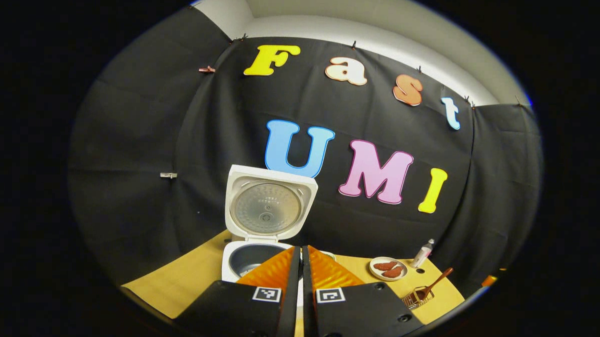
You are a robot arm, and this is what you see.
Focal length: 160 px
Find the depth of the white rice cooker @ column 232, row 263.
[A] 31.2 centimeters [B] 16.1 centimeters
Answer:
A
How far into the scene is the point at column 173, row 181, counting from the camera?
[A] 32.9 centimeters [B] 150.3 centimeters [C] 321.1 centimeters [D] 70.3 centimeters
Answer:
D
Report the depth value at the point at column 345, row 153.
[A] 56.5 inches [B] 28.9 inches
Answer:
B
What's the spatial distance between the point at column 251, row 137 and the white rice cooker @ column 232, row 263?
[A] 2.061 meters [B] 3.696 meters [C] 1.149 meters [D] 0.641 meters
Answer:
D
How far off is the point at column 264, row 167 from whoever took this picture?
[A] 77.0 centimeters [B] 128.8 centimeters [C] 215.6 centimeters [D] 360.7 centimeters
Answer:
A
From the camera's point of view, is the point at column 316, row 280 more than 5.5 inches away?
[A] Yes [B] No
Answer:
B
